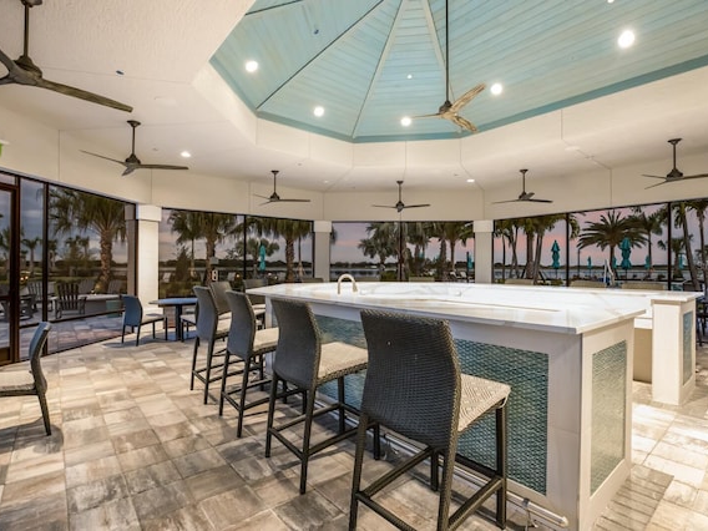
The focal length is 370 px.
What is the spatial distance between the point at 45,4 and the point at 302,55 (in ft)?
9.25

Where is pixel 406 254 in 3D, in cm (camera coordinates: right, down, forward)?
(135, -27, 947)

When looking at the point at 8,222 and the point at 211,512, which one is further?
the point at 8,222

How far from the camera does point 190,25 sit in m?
2.90

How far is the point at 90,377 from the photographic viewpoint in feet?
13.7

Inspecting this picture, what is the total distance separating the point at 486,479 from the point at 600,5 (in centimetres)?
472

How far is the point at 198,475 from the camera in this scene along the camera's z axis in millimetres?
2239

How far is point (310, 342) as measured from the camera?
210cm

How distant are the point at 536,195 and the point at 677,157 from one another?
7.63 ft

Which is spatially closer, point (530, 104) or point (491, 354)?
point (491, 354)

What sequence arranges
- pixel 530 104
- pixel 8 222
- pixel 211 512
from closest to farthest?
1. pixel 211 512
2. pixel 8 222
3. pixel 530 104

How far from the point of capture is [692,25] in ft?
12.9

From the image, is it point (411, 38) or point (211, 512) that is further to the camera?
point (411, 38)

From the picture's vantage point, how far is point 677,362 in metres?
3.46

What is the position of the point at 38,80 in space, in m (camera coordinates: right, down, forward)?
(-2.46, -1.44, 2.81)

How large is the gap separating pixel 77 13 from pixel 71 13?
45mm

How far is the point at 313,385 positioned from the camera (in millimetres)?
2054

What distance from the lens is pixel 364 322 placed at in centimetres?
164

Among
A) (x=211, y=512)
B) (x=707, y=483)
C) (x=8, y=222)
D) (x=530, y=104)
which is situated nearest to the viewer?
(x=211, y=512)

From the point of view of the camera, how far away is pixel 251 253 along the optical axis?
853cm

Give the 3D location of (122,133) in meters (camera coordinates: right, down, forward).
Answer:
(-3.30, -1.87, 5.18)

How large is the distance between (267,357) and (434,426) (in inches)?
116

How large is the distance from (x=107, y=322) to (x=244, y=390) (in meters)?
5.81
